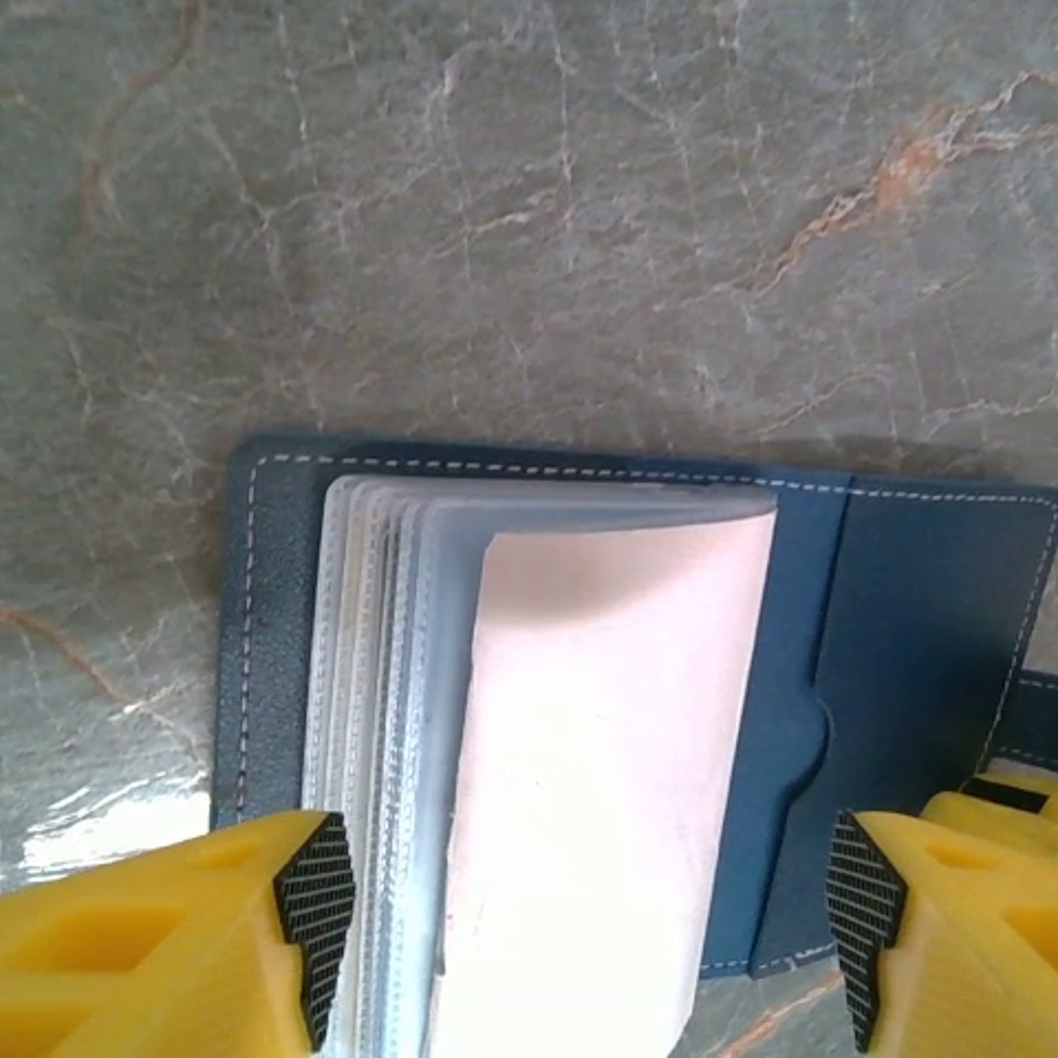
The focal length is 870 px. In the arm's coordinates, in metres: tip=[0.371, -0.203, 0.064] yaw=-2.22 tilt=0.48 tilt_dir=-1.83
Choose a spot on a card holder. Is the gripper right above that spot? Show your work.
Card holder: pixel (920, 640)
Spot straight below the gripper: (508, 747)
Offset right in the picture ≈ 0.091 m
Offset up in the picture ≈ -0.009 m, after correcting for the viewing angle (in raw pixels, the point is above the landing spot)
Picture right, in the arm's axes = (cos(yaw), sin(yaw)) = (cos(-2.22), sin(-2.22)) = (-0.605, -0.797)
Picture up, in the arm's axes = (-sin(yaw), cos(yaw)) = (0.797, -0.605)
Move = offset right * picture right + offset up * picture up = 0.091 * (-0.605, -0.797) + (-0.009) * (0.797, -0.605) = (-0.062, -0.067) m
New position = tip + move = (0.371, -0.203) + (-0.062, -0.067) = (0.309, -0.270) m
Distance to move = sqrt((-0.062)^2 + (-0.067)^2) = 0.091 m
Lined up (within 0.02 m)? 0.091 >= 0.02, so no
